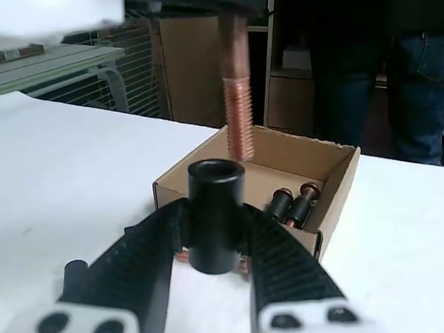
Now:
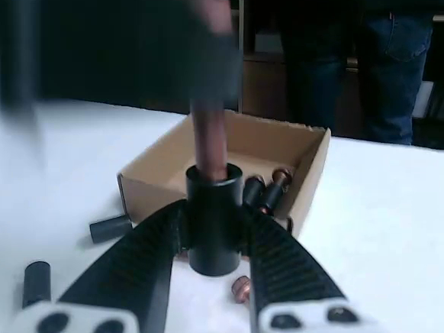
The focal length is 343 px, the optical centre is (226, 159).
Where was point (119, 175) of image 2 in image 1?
[154, 183]
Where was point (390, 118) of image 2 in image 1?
[420, 137]
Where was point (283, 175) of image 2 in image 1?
[311, 189]
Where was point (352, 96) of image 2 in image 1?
[380, 114]
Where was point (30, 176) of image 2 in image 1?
[69, 180]
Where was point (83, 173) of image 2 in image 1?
[118, 180]
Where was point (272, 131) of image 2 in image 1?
[301, 146]
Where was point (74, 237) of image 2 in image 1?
[110, 240]
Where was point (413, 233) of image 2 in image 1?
[443, 253]
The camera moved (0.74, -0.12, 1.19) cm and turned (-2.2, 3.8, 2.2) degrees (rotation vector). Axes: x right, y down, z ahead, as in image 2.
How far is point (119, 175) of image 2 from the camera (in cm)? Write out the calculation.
In image 1: (154, 183)
Lens distortion: small
Corrected for the turn = (154, 183) rotated by (2.2, -3.8, -2.2) degrees = (131, 173)
Disparity in x = 131 - 119 = 12 px
Pixels from centre = 131 - 226 = -95 px
Depth = (focal length * move right - pixels from centre * move ahead) / disparity = (343 * 0.74 - (-95) * 1.19) / 12 = (253.82 - (-113.05)) / 12 = 366.87 / 12 = 30.6 cm
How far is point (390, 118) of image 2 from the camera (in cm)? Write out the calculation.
In image 1: (420, 137)
Lens distortion: small
Corrected for the turn = (420, 137) rotated by (2.2, -3.8, -2.2) degrees = (390, 118)
Disparity in x = 390 - 390 = 0 px, too small to triangulate
Depth by eye ~ 88.0 cm
